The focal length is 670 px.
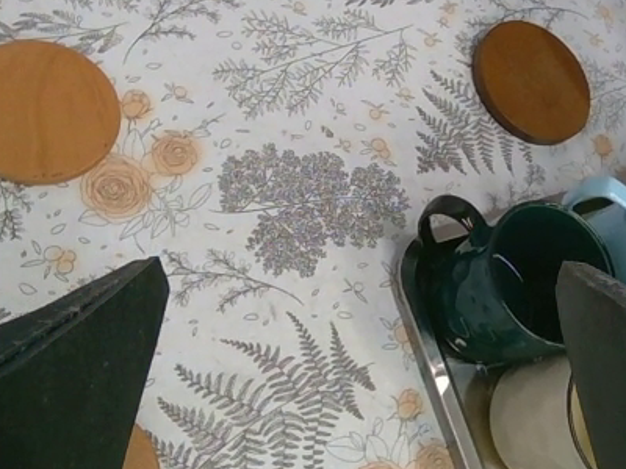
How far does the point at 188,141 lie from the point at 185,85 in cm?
4.0

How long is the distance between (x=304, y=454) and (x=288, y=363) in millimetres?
52

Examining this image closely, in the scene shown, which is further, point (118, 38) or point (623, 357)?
point (118, 38)

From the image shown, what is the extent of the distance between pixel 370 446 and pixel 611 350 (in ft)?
1.021

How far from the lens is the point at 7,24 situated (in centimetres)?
40.9

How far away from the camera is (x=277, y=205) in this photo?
43.3cm

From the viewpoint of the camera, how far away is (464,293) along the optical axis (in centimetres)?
40.2

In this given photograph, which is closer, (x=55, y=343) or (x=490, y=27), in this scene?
(x=55, y=343)

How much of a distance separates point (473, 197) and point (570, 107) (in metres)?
0.131

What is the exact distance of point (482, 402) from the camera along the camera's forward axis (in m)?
0.434

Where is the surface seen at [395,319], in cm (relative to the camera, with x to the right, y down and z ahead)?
(5.4, 5.5, 43.6)

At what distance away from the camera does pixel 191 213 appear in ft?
1.354

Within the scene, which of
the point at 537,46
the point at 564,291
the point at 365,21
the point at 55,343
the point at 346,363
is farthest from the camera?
the point at 537,46

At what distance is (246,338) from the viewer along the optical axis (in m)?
0.402

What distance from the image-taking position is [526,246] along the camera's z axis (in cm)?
43.0

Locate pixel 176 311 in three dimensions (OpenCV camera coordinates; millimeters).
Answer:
(-77, 44, 393)

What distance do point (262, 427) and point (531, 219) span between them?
0.201 meters

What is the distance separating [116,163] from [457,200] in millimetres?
204

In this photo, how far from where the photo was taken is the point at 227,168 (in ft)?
1.407

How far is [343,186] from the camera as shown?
452 mm

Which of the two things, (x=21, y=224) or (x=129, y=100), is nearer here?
(x=21, y=224)

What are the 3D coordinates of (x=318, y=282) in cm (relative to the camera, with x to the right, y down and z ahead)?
(0.4, 3.0, 42.7)

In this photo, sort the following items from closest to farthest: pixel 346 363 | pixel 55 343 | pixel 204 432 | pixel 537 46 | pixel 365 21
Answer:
pixel 55 343, pixel 204 432, pixel 346 363, pixel 365 21, pixel 537 46
